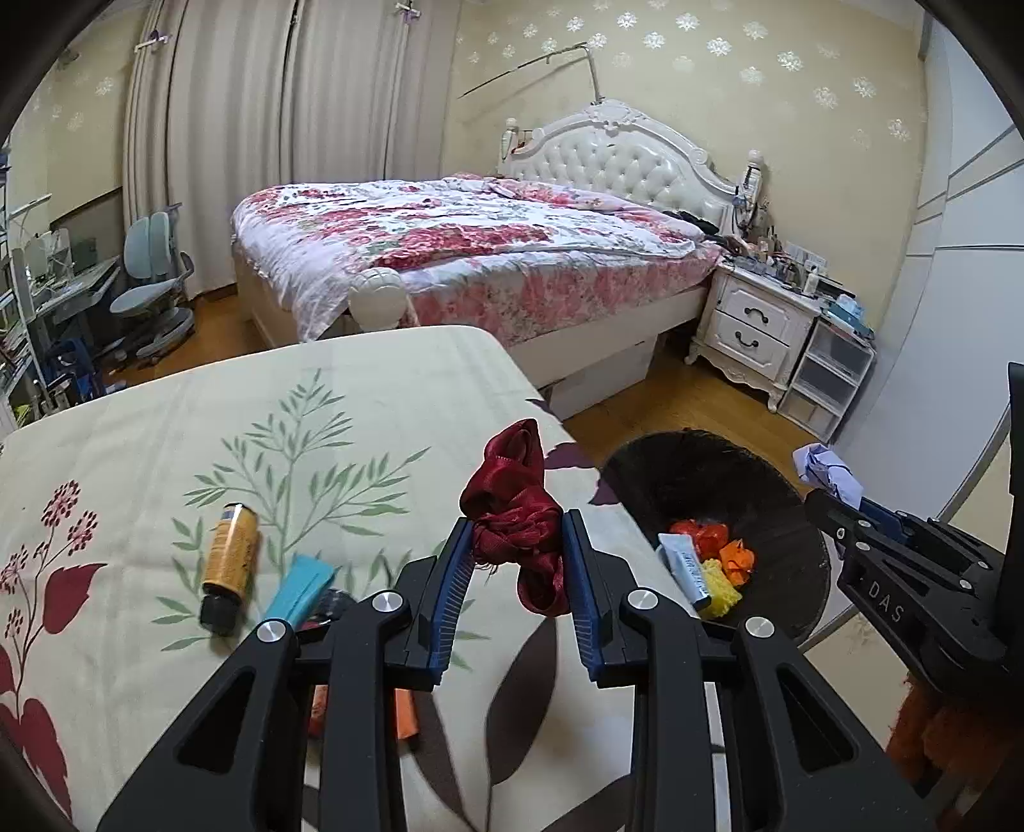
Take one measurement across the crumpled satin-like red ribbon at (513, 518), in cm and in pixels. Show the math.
Real size ≈ 6.0 cm
Edges: (492, 437), (539, 613)
Size in the image = √((539 - 492)² + (613 - 437)²) = 182 px
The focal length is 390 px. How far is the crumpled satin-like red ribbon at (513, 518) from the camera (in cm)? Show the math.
Distance from the camera = focal length × real size / size in the image = 390 × 6.0 / 182 = 12.9 cm
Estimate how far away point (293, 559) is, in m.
0.181
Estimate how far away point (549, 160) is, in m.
2.261
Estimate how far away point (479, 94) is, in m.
2.404
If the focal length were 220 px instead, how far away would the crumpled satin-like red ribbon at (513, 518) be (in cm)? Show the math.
Distance from the camera = focal length × real size / size in the image = 220 × 6.0 / 182 = 7.3 cm
